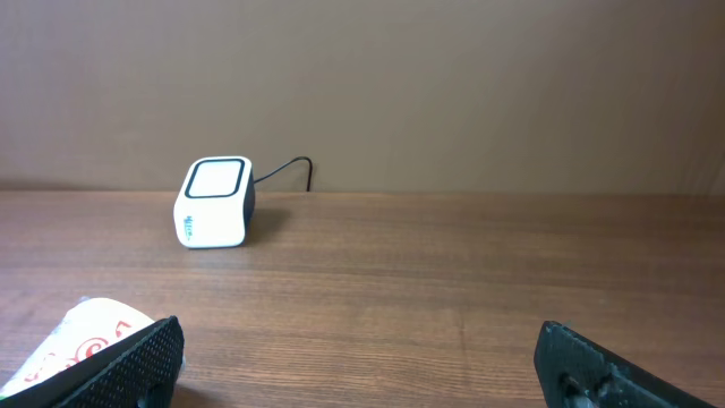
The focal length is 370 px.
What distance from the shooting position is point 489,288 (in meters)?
0.398

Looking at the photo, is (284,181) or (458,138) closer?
(458,138)

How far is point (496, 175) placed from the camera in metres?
0.603

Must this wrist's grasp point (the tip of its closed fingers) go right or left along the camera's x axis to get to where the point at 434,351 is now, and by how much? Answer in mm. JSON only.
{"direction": "right", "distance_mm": 67}

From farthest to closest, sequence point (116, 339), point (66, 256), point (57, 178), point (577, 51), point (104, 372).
point (57, 178) → point (577, 51) → point (66, 256) → point (116, 339) → point (104, 372)

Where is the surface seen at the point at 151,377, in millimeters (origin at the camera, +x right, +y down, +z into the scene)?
(-46, 39, 81)

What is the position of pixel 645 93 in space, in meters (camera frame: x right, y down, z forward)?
(0.414, -0.158, 0.526)

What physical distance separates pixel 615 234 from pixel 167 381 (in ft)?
1.860

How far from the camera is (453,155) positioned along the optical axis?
1.951 ft

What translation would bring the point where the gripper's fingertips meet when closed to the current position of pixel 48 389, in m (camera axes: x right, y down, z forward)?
(-0.051, -0.004, -0.035)

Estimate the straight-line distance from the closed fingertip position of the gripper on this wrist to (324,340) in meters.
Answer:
0.263

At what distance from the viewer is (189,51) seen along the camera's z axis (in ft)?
1.828

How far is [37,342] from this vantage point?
1.126 ft

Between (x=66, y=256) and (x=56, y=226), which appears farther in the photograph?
(x=56, y=226)

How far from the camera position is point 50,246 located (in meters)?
0.501

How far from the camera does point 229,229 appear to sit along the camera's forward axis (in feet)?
1.560

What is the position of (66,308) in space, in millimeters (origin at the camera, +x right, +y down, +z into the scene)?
(-310, 112, 385)

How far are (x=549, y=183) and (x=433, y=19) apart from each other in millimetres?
319

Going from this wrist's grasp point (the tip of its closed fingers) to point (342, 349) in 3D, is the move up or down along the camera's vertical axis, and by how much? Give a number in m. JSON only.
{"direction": "down", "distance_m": 0.097}

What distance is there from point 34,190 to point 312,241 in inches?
23.51

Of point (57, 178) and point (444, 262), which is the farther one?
point (57, 178)

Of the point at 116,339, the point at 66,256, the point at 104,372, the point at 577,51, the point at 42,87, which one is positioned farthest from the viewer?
the point at 42,87

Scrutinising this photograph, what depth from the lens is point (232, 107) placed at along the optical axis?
0.590 m

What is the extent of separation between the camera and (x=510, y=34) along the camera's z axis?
0.508 meters

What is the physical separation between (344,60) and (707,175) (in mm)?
593

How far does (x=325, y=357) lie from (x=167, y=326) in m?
0.257

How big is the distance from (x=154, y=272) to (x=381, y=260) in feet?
0.899
